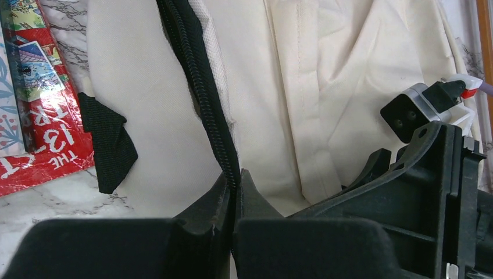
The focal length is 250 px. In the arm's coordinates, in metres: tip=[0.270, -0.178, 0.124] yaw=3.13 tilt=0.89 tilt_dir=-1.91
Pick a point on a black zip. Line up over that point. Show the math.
Black zip: at (182, 25)
Going straight down, the gripper lands at: (203, 158)
Error right in the picture ≈ -0.036 m
Error up in the picture ≈ 0.069 m
Picture right, in the arm's axes = (cos(yaw), sin(yaw)) = (cos(3.13), sin(3.13)) = (-1.000, 0.012)
Picture up, in the arm's axes = (-sin(yaw), cos(yaw)) = (-0.012, -1.000)
Move = error right * picture right + error up * picture up = -0.036 * (-1.000, 0.012) + 0.069 * (-0.012, -1.000) = (0.035, -0.069) m
Target = tip + move = (0.270, -0.178) + (0.035, -0.069) = (0.305, -0.247) m
Length of the move = sqrt(0.035^2 + (-0.069)^2) = 0.077 m
Lined up before moving (within 0.02 m)? 0.077 >= 0.02, so no
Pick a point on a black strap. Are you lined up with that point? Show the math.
Black strap: at (115, 152)
Going straight down, the gripper lands at: (203, 158)
Error right in the picture ≈ -0.074 m
Error up in the picture ≈ 0.007 m
Picture right, in the arm's axes = (cos(yaw), sin(yaw)) = (cos(3.13), sin(3.13)) = (-1.000, 0.012)
Picture up, in the arm's axes = (-sin(yaw), cos(yaw)) = (-0.012, -1.000)
Move = error right * picture right + error up * picture up = -0.074 * (-1.000, 0.012) + 0.007 * (-0.012, -1.000) = (0.074, -0.008) m
Target = tip + move = (0.270, -0.178) + (0.074, -0.008) = (0.344, -0.186) m
Length of the move = sqrt(0.074^2 + (-0.008)^2) = 0.074 m
Lined up (within 0.02 m)? 0.074 >= 0.02, so no
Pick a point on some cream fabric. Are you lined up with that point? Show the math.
Cream fabric: at (321, 57)
Going straight down, the gripper lands at: (203, 158)
Error right in the picture ≈ 0.110 m
Error up in the picture ≈ 0.097 m
Picture right, in the arm's axes = (cos(yaw), sin(yaw)) = (cos(3.13), sin(3.13)) = (-1.000, 0.012)
Picture up, in the arm's axes = (-sin(yaw), cos(yaw)) = (-0.012, -1.000)
Move = error right * picture right + error up * picture up = 0.110 * (-1.000, 0.012) + 0.097 * (-0.012, -1.000) = (-0.111, -0.096) m
Target = tip + move = (0.270, -0.178) + (-0.111, -0.096) = (0.159, -0.274) m
Length of the move = sqrt((-0.111)^2 + (-0.096)^2) = 0.147 m
Lined up (within 0.02 m)? 0.147 >= 0.02, so no
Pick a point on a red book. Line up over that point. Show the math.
Red book: at (62, 156)
Going straight down, the gripper lands at: (203, 158)
Error right in the picture ≈ -0.112 m
Error up in the picture ≈ 0.006 m
Picture right, in the arm's axes = (cos(yaw), sin(yaw)) = (cos(3.13), sin(3.13)) = (-1.000, 0.012)
Picture up, in the arm's axes = (-sin(yaw), cos(yaw)) = (-0.012, -1.000)
Move = error right * picture right + error up * picture up = -0.112 * (-1.000, 0.012) + 0.006 * (-0.012, -1.000) = (0.112, -0.007) m
Target = tip + move = (0.270, -0.178) + (0.112, -0.007) = (0.382, -0.185) m
Length of the move = sqrt(0.112^2 + (-0.007)^2) = 0.112 m
Lined up before moving (within 0.02 m)? 0.112 >= 0.02, so no
